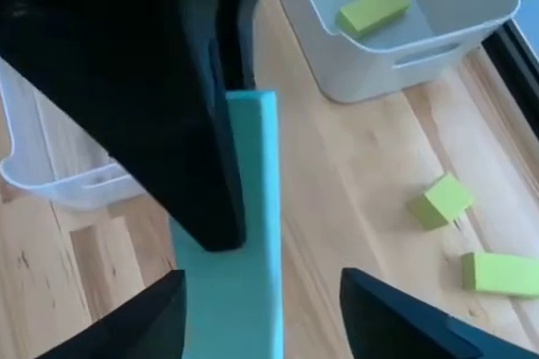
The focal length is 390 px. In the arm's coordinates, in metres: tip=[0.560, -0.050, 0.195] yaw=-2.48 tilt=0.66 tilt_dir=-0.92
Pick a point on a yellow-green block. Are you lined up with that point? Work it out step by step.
Yellow-green block: at (508, 275)
Where the gripper would land if it went straight down: (267, 285)
Gap right in the picture ≈ 0.204 m
Gap up in the picture ≈ 0.034 m
Picture right, in the arm's axes = (cos(yaw), sin(yaw)) = (cos(-2.48), sin(-2.48)) = (-0.789, -0.614)
Picture up, in the arm's axes = (-sin(yaw), cos(yaw)) = (0.614, -0.789)
Move = gap right * picture right + gap up * picture up = 0.204 * (-0.789, -0.614) + 0.034 * (0.614, -0.789) = (-0.140, -0.152) m
Target = tip + move = (0.560, -0.050) + (-0.140, -0.152) = (0.420, -0.202) m
Length of the move = sqrt((-0.140)^2 + (-0.152)^2) = 0.207 m
Lined up (within 0.02 m)? 0.207 >= 0.02, so no
